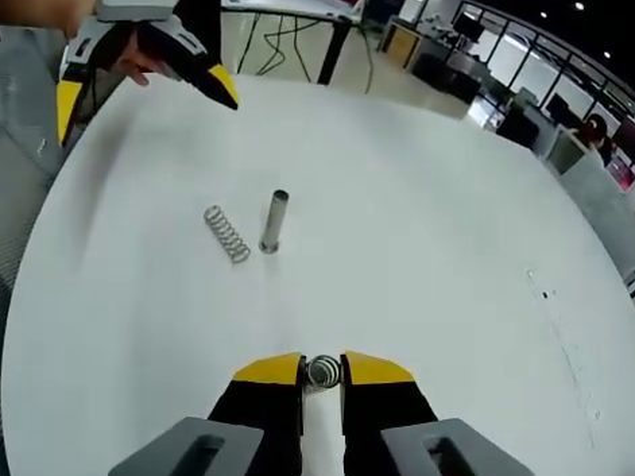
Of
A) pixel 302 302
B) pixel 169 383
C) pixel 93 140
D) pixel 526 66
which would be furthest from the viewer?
pixel 526 66

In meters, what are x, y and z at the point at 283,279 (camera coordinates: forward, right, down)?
(0.216, -0.026, 0.032)

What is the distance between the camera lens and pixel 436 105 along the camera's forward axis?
3286mm

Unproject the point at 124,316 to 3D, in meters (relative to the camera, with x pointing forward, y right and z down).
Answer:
(0.158, -0.131, 0.054)

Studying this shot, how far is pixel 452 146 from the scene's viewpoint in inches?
19.86

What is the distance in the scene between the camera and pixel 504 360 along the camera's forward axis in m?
0.22

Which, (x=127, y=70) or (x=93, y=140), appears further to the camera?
(x=93, y=140)

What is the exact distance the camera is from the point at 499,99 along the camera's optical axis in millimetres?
3672

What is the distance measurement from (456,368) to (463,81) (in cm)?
505.2

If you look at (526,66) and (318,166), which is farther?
(526,66)

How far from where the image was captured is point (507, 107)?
3.47 m

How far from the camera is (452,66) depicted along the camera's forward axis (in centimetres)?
372.9

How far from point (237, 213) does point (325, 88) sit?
0.39 m

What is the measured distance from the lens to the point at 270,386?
8.1cm

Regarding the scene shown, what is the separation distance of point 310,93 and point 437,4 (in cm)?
552.2

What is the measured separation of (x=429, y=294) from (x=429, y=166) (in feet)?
0.79

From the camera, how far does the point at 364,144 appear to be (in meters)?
0.39

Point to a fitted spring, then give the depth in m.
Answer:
(324, 371), 0.120 m
